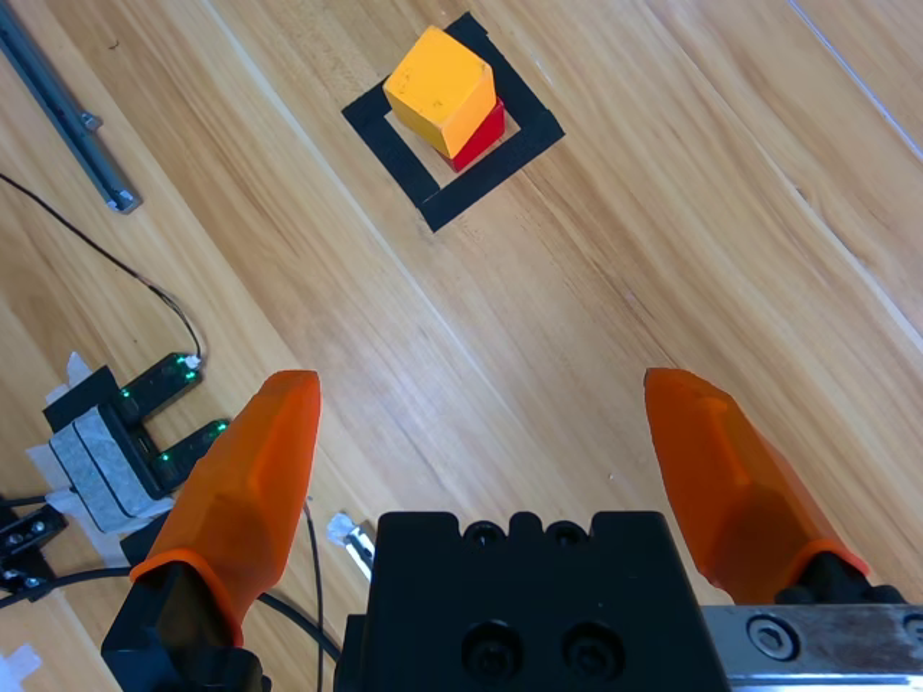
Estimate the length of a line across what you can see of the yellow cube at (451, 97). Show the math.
Actual size ≈ 5.1 cm
Edge pixels: (403, 60), (482, 122)
Size in pixels = √((482 − 403)² + (122 − 60)²) = 100 px
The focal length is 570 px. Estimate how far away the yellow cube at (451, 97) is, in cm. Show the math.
Depth = focal length × actual size / size in pixels = 570 × 5.1 / 100 = 29.1 cm
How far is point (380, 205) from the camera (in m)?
0.361
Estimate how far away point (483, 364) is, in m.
0.352
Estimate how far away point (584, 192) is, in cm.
34.8
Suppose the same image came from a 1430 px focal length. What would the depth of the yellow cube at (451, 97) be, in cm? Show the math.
Depth = focal length × actual size / size in pixels = 1430 × 5.1 / 100 = 72.9 cm
